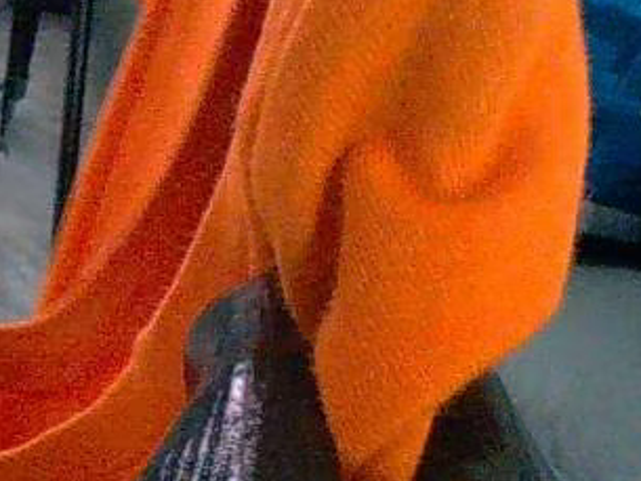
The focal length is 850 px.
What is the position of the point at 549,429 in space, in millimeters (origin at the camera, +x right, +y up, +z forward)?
(118, -98, 445)

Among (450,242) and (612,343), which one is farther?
(612,343)

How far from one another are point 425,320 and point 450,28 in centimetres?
2.1

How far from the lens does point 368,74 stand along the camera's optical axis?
6.4 cm

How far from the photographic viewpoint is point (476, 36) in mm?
62

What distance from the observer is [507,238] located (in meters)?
0.06

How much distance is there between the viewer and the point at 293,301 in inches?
2.74

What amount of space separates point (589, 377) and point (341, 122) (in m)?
0.43

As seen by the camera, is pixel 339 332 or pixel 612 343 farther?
pixel 612 343

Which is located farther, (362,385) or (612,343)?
(612,343)

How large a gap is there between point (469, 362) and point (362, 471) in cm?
1.1

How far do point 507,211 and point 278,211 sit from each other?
17 mm

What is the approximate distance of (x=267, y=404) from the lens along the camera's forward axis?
6.1 centimetres

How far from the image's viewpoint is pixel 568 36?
6.6 centimetres

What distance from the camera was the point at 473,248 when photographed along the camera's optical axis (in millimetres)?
61

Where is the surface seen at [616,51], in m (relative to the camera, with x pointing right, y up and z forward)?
(0.180, 0.114, 0.554)

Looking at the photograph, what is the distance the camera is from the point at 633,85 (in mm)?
572

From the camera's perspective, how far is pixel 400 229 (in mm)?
61

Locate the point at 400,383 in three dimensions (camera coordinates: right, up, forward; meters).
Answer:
(0.006, -0.010, 0.061)

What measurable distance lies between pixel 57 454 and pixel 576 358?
0.42 meters
